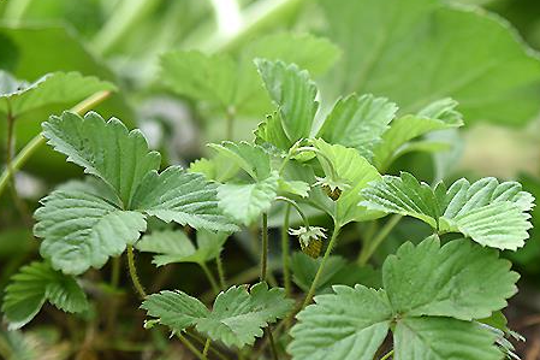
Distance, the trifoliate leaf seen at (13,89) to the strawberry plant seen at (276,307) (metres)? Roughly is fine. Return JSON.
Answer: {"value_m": 0.16}
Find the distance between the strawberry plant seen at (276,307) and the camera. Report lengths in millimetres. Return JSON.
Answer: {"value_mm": 553}
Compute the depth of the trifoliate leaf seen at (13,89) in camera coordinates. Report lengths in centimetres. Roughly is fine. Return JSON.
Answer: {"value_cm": 62}
